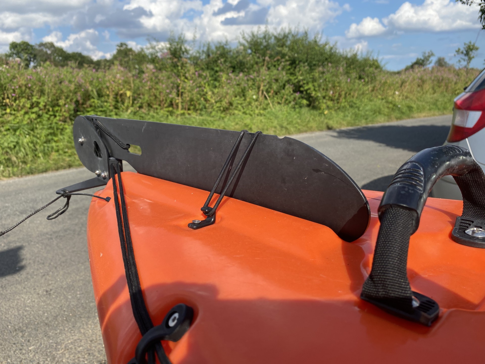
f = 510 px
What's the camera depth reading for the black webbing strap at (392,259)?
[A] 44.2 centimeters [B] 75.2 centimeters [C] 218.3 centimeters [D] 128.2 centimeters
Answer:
A
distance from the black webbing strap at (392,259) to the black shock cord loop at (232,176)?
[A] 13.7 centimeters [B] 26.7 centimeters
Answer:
B
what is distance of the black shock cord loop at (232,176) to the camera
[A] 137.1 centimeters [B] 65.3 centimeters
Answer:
B
